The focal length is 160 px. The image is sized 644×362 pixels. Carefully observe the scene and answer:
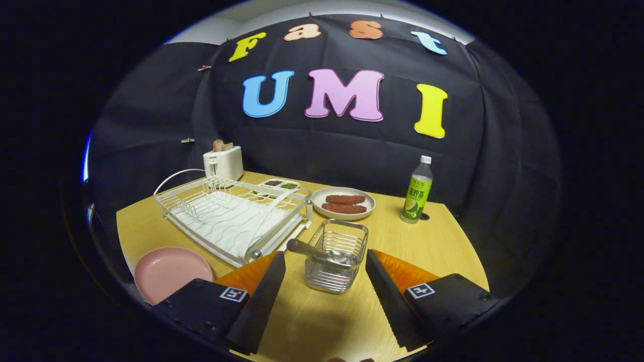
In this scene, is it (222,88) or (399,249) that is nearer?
(399,249)

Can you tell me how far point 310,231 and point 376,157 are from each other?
1.628 ft

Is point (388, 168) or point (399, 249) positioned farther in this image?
point (388, 168)

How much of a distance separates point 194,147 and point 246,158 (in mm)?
482

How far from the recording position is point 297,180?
0.818 meters

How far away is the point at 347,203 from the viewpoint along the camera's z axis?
51.6 cm

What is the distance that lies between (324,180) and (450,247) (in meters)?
0.620

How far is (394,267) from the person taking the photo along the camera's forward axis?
102 mm

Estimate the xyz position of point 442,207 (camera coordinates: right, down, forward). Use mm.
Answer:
(460, 89, 529)

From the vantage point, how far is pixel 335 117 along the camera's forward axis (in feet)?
2.199

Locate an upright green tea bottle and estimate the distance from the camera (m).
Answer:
(417,190), 0.396 m

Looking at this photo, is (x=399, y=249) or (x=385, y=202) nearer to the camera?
(x=399, y=249)

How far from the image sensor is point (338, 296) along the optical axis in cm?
20.4

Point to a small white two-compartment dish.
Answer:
(279, 185)

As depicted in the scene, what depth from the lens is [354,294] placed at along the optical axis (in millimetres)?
208

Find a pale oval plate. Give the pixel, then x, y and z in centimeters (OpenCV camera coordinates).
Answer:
[343, 216], at (4.6, 8.7, 42.7)

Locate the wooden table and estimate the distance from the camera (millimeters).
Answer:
[443, 241], 319 millimeters

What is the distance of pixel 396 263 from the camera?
107 mm

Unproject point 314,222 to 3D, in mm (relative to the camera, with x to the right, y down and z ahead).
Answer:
(-30, 103, 411)

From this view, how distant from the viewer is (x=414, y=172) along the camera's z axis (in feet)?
1.342

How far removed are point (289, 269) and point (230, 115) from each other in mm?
975

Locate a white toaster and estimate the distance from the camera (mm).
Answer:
(223,162), 543 mm
